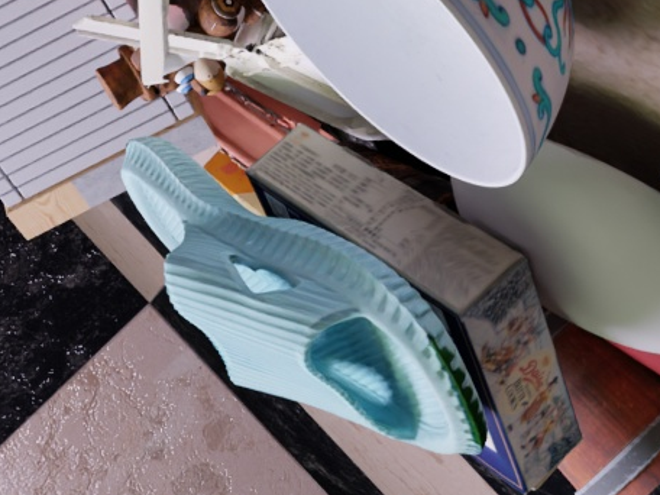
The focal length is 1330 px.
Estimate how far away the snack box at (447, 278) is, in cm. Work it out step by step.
Edges: (298, 126), (571, 450)
Physical size ≈ 20.0 cm
Size in the image = √((571 - 298)² + (450 - 126)²) = 424 px
Distance from the camera = focal length · physical size / size in the image = 1330 · 20.0 / 424 = 62.7 cm
